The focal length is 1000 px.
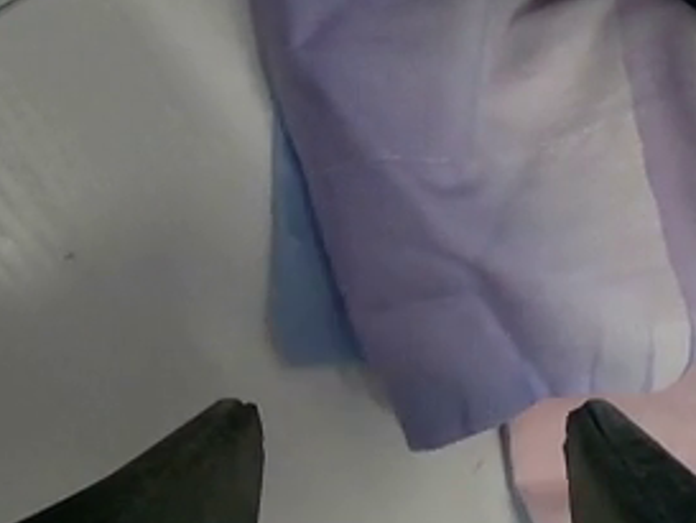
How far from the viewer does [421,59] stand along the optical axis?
16.5cm

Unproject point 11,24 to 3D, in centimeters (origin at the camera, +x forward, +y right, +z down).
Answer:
(17.0, -5.4, -3.8)

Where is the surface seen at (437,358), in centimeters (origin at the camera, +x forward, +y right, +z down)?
(16.2, 1.5, 1.6)

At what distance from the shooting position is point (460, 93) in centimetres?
16.4

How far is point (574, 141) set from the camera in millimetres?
162

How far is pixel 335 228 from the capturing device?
166mm

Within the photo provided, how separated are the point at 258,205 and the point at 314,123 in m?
0.021

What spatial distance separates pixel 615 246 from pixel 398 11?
52mm

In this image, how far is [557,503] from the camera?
0.186 m

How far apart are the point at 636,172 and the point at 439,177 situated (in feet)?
0.106

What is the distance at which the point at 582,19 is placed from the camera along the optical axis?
170 millimetres

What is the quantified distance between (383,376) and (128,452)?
4.4 cm

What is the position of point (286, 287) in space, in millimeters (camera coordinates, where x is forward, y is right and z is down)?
(177, -10, 5)

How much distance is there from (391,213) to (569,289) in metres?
0.031

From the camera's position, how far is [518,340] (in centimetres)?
16.1

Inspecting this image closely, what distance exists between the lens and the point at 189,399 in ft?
0.567

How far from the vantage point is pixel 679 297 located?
0.159m

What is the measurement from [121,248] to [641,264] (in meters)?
0.086
